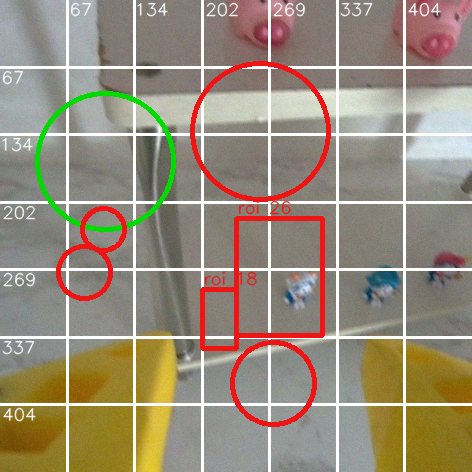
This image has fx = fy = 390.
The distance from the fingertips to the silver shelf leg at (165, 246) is 16 centimetres.
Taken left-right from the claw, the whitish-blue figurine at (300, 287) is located 3 centimetres right.
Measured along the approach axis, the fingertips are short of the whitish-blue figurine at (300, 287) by 25 centimetres.
